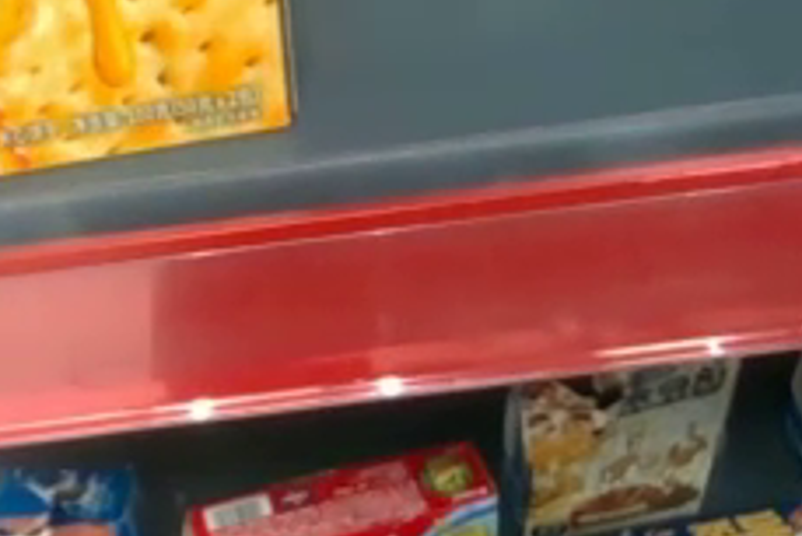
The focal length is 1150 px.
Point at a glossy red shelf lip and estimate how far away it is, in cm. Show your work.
Pixel: (663, 260)
Edges: (257, 220), (280, 408)
Apparent span = √((280 - 257)² + (408 - 220)²) = 189 px
Physical span ≈ 3.8 cm
Distance = focal length × physical span / apparent span = 1150 × 3.8 / 189 = 23.1 cm
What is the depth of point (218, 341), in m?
0.228
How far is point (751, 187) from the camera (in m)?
0.222
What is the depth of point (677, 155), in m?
0.223
